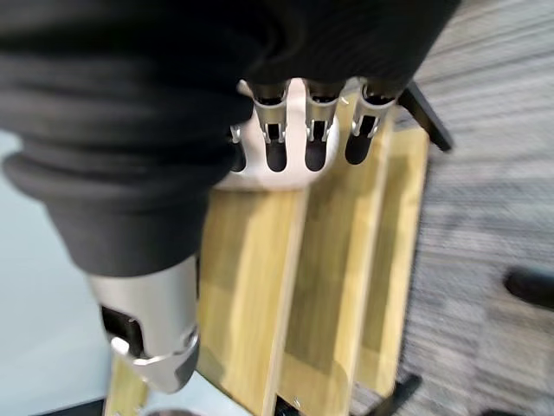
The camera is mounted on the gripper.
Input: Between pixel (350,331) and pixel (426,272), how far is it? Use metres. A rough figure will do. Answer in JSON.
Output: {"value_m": 0.29}
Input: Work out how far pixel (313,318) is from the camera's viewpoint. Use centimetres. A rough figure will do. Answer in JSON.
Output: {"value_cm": 44}
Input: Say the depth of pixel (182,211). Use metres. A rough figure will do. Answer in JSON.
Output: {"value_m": 0.06}
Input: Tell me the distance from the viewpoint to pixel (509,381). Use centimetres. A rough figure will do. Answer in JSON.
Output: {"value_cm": 47}
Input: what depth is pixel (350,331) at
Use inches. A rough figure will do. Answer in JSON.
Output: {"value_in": 16}
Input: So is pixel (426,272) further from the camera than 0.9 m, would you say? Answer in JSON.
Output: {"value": false}
